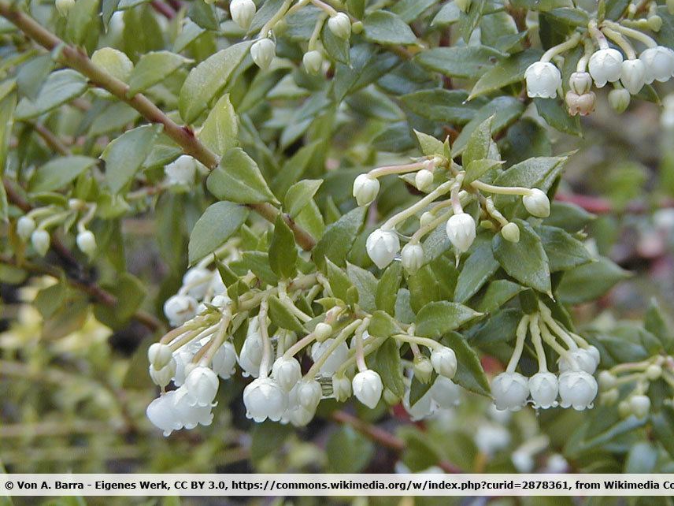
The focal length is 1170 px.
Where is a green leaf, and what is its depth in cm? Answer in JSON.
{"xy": [209, 79], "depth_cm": 21.5}
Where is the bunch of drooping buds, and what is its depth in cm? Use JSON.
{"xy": [439, 210], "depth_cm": 20.0}
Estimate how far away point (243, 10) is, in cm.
20.8
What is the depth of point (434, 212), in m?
0.194
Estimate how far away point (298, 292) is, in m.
0.210
